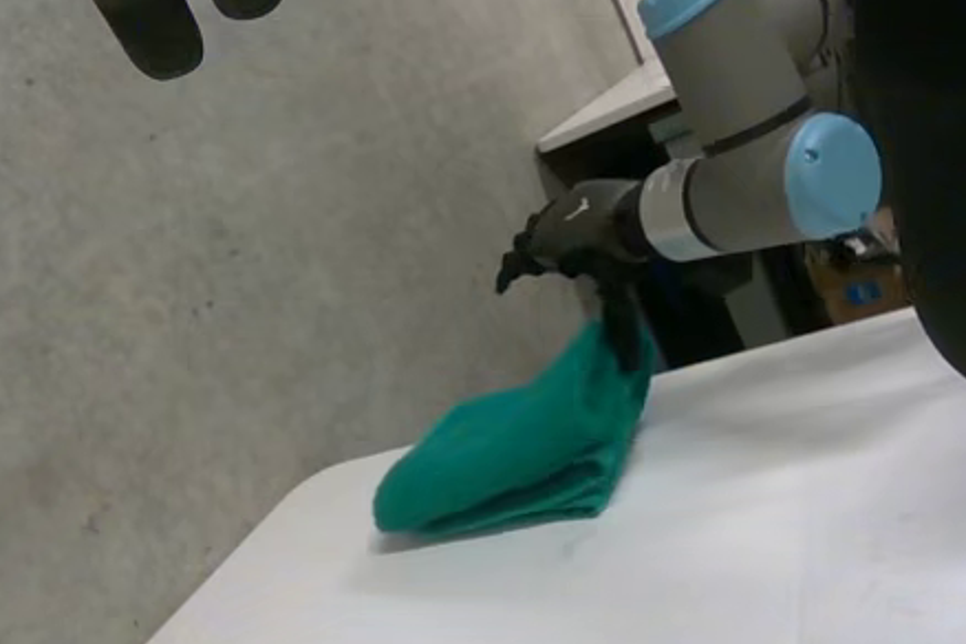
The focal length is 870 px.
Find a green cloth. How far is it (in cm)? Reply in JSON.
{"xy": [530, 453], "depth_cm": 57.8}
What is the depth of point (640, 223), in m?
0.573
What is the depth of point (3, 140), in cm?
73.5
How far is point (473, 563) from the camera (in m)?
0.583
